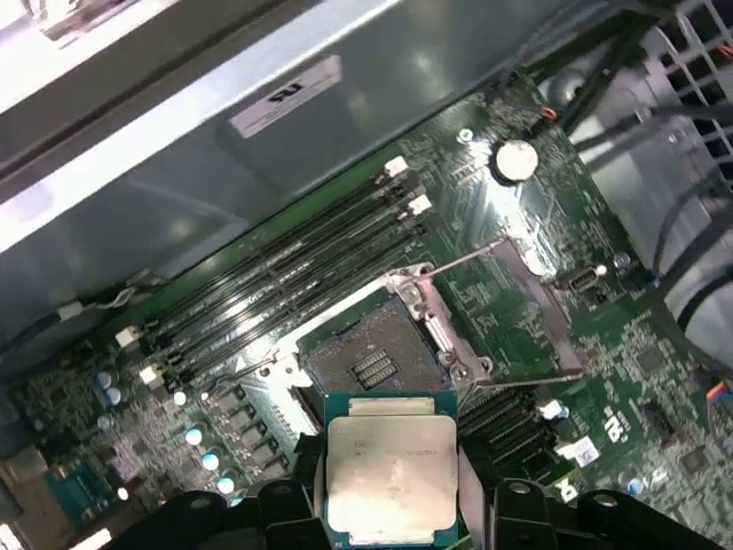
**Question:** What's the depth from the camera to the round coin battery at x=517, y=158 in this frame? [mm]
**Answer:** 220

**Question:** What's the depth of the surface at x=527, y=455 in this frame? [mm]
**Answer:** 224

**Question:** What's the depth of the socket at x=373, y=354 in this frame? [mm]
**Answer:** 225

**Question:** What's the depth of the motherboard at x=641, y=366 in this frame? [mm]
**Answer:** 231

